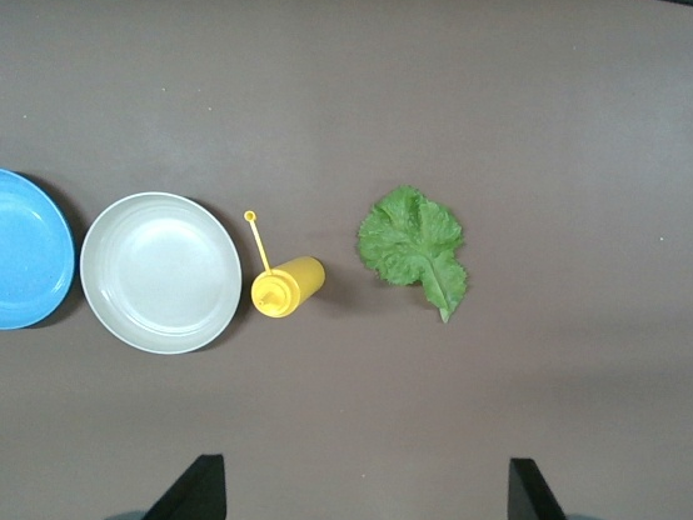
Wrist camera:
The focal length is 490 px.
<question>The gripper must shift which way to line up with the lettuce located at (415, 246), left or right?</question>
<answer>right</answer>
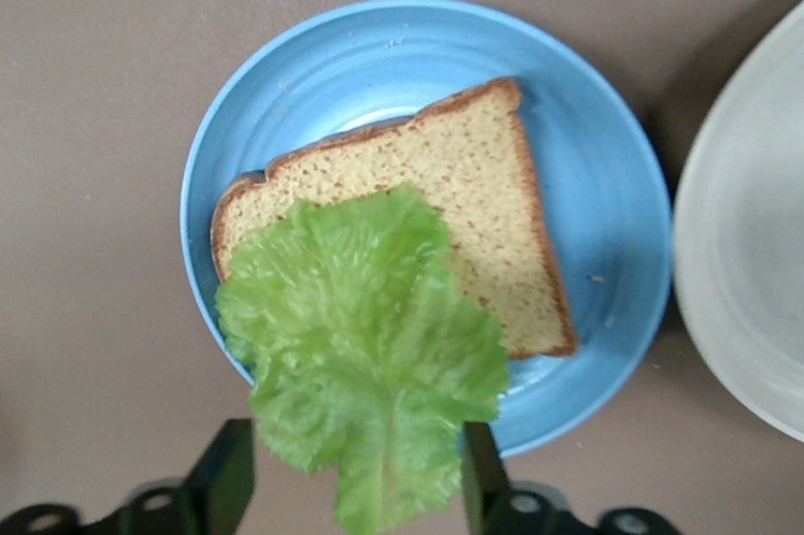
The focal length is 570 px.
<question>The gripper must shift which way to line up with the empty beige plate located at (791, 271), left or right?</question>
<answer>right</answer>
